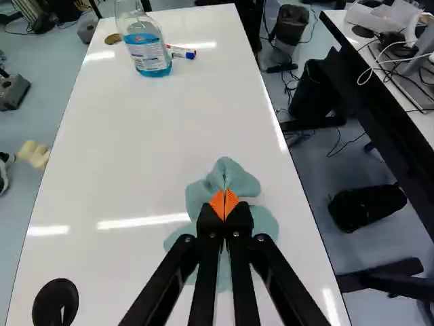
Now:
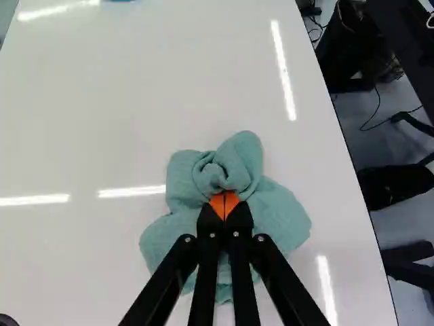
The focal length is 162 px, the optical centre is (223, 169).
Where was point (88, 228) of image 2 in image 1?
[132, 214]
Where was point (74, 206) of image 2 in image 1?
[123, 201]
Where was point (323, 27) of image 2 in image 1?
[298, 79]
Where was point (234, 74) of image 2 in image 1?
[224, 122]
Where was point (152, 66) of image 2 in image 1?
[173, 117]
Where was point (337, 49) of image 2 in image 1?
[309, 96]
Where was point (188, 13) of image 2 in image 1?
[195, 86]
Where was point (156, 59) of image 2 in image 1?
[176, 113]
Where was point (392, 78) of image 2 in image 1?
hidden
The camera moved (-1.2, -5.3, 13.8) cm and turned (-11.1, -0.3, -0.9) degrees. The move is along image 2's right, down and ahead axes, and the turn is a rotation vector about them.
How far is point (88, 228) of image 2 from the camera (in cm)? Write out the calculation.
In image 1: (132, 214)
Lens distortion: small
Corrected for the turn = (132, 214) rotated by (11.1, 0.3, 0.9) degrees = (136, 180)
Disparity in x = 136 − 88 = 48 px
Pixels from centre = 136 − 223 = -87 px
Depth = (focal length × move right − pixels from centre × move ahead) / disparity = (162 × (-1.2) − (-87) × 13.8) / 48 = (-194.4 − (-1200.6)) / 48 = 1006.2 / 48 = 21.0 cm
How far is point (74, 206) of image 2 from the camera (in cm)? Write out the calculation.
In image 1: (123, 201)
Lens distortion: small
Corrected for the turn = (123, 201) rotated by (11.1, 0.3, 0.9) degrees = (126, 168)
Disparity in x = 126 − 74 = 52 px
Pixels from centre = 126 − 223 = -97 px
Depth = (focal length × move right − pixels from centre × move ahead) / disparity = (162 × (-1.2) − (-97) × 13.8) / 52 = (-194.4 − (-1338.6)) / 52 = 1144.2 / 52 = 22.0 cm
